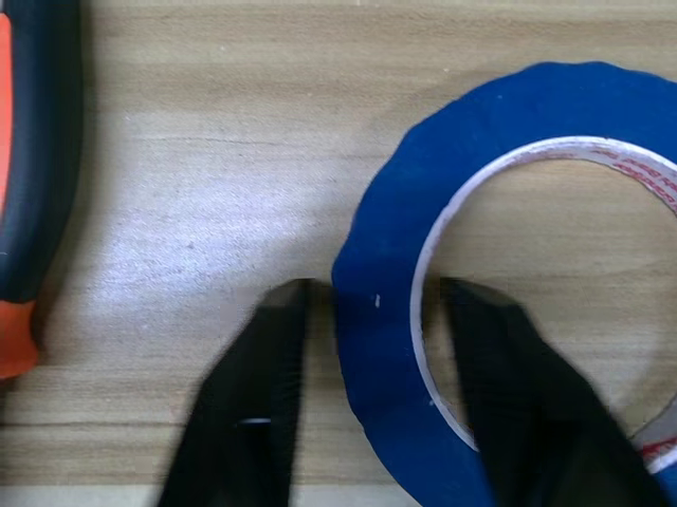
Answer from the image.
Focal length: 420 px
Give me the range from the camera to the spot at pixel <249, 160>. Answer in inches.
4.1 in
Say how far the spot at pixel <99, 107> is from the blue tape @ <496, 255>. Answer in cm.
10.6 cm
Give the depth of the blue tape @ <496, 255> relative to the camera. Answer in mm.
106 mm
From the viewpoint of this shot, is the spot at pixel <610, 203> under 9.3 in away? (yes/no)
yes
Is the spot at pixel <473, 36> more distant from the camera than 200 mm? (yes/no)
no
